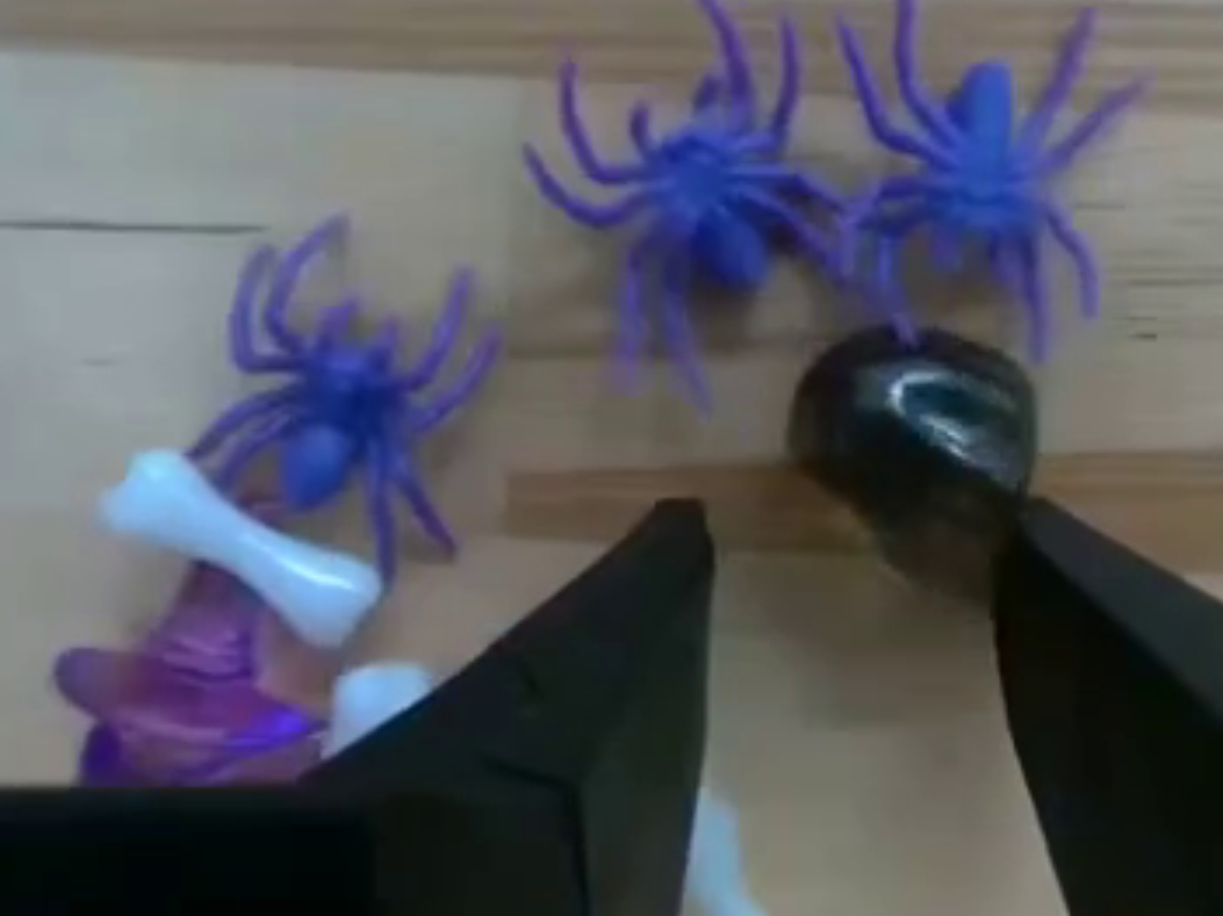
which direction does the white bone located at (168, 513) need to be dragged to reach the dark bead, right or left?
right
For grasp planning: is the width of the dark bead less than 50 mm?
yes
